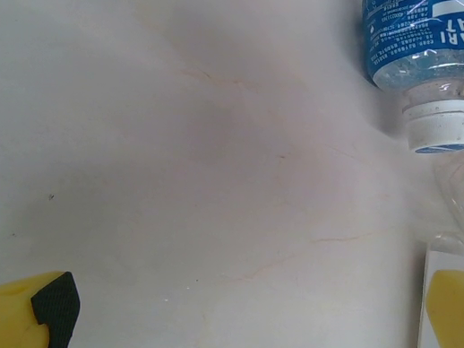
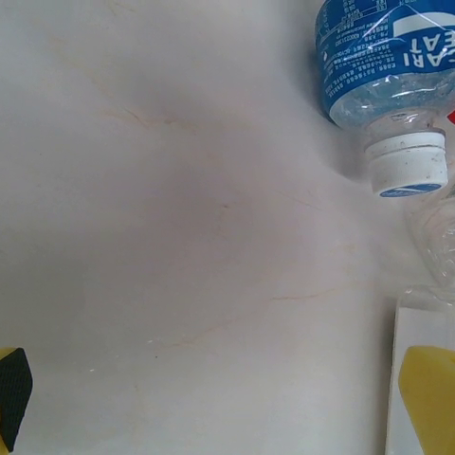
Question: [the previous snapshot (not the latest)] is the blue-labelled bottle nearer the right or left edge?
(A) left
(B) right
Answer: B

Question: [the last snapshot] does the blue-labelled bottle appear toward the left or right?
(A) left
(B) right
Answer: B

